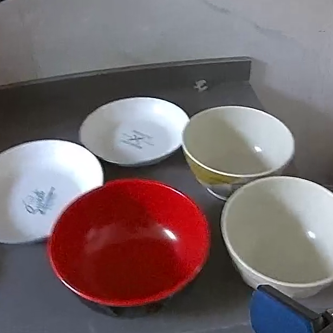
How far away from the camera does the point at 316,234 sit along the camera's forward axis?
448 mm

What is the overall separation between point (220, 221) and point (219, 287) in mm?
101

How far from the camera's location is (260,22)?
28.38 inches

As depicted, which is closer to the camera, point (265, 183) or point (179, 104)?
point (265, 183)

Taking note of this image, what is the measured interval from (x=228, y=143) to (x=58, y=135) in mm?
291

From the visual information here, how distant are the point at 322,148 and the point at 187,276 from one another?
68.4 cm

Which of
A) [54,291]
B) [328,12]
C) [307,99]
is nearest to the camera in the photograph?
[54,291]

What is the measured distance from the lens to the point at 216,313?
0.415 meters

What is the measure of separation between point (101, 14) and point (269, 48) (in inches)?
13.18

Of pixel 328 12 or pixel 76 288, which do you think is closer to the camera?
pixel 76 288

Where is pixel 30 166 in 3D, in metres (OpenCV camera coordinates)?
(-0.209, -0.001, 0.594)

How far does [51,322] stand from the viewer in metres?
0.410

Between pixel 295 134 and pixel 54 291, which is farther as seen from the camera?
pixel 295 134

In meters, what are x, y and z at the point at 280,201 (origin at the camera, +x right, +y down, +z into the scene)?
(0.137, 0.041, 0.467)

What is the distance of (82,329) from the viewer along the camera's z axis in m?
0.404

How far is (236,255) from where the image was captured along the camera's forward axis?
1.261ft

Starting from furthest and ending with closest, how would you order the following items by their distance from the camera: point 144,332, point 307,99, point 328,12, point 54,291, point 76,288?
1. point 307,99
2. point 328,12
3. point 54,291
4. point 144,332
5. point 76,288

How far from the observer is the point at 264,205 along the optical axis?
18.28 inches

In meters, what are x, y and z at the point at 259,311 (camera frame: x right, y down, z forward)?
(0.031, 0.046, 0.120)

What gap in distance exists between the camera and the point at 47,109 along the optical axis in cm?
74.3

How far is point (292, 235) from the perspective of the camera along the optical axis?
0.462 m

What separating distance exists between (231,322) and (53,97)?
0.545 meters

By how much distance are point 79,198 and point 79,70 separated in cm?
37.7
